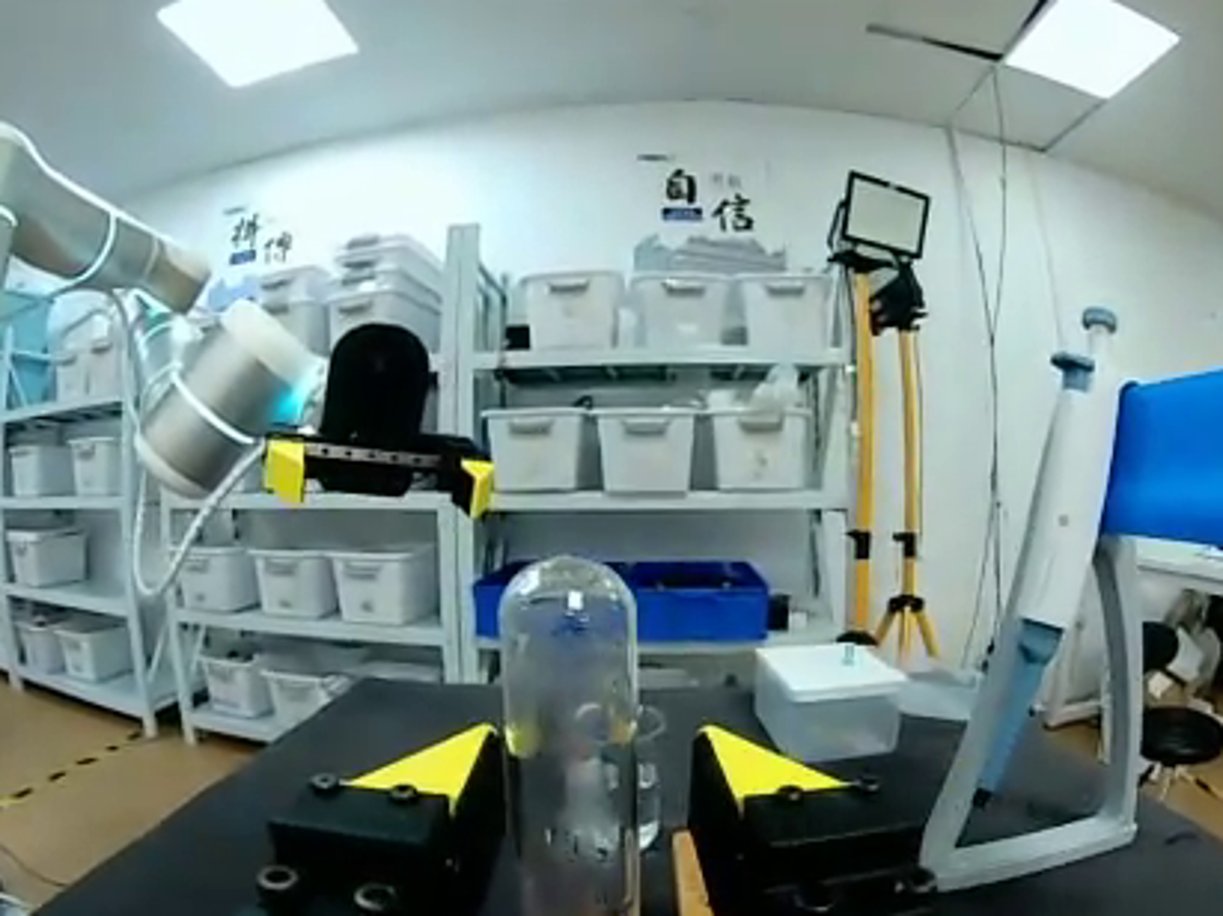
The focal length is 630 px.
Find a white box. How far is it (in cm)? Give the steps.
Location: (644, 438)
Edges: (602, 450), (691, 450)
Size in the image = 691 - 602 = 89 px
True size ~ 24.5 cm
Distance from the camera = focal length * true size / size in the image = 630 * 24.5 / 89 = 173.4 cm
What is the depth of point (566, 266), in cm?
231.5
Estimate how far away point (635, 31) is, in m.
1.809
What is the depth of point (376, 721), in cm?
55.4
